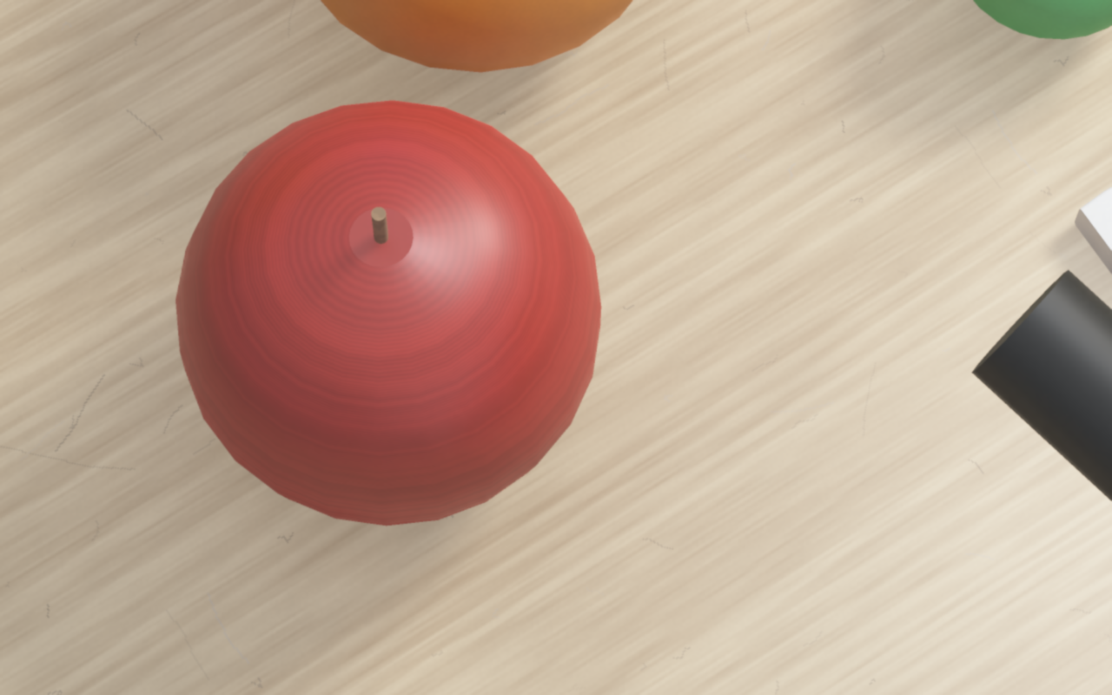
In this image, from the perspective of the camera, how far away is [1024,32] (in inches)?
25.71

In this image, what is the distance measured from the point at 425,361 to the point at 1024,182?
14.6 cm

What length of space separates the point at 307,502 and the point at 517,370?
0.048 metres

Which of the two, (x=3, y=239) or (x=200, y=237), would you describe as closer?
(x=200, y=237)

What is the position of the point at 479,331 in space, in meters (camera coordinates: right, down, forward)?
(-0.013, -0.003, 0.577)

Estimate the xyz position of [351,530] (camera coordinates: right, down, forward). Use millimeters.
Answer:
(-38, 34, 632)

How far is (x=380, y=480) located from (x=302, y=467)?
0.046 ft

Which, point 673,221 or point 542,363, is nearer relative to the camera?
point 542,363

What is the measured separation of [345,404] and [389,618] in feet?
0.211

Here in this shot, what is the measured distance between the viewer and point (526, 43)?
62.7 centimetres

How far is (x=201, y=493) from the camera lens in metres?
0.634

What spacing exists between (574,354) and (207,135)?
108mm

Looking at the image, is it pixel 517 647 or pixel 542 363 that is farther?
pixel 517 647

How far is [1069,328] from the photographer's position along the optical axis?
51.4cm

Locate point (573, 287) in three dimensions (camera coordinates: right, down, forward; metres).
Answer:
(0.003, -0.010, 0.592)

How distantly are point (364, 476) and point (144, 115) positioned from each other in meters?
0.114

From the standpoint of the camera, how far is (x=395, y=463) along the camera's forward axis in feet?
1.910

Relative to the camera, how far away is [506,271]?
0.580 metres

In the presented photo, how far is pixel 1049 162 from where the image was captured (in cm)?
66.0

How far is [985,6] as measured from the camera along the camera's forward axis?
25.63 inches

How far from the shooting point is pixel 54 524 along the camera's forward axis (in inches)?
24.88
